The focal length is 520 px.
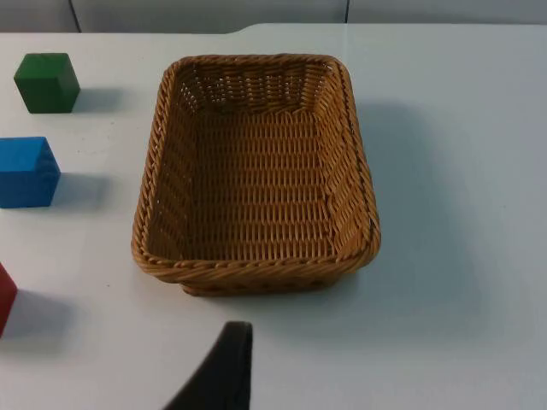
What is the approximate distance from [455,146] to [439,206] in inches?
3.71

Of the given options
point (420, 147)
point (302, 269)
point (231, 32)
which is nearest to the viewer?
point (302, 269)

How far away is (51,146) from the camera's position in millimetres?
581

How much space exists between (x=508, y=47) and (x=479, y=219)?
31.9cm

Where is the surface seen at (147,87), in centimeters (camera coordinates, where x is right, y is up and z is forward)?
(-15.6, 16.5, 65.1)

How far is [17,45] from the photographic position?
2.343 ft

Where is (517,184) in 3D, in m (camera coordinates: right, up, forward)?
(0.249, 0.037, 0.536)

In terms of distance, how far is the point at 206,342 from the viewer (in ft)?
1.39

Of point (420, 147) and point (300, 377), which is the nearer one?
point (300, 377)

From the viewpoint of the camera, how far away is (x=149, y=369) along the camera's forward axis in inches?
16.15

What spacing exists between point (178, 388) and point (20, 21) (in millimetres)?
659

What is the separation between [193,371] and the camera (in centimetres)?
40.9

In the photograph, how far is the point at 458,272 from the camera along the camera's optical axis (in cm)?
46.7

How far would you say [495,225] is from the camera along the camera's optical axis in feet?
1.64

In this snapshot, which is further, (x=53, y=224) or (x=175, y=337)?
(x=53, y=224)

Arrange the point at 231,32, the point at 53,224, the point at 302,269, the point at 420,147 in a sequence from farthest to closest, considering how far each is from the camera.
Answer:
the point at 231,32
the point at 420,147
the point at 53,224
the point at 302,269

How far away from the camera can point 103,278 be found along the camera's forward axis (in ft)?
1.53

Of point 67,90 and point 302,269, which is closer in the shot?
point 302,269

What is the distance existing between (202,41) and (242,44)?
2.16 inches

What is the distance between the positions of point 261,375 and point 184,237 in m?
0.15

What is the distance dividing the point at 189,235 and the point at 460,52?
44.9 centimetres

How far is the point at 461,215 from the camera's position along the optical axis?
1.671 ft

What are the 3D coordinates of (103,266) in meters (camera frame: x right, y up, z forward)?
(-0.153, -0.042, 0.475)
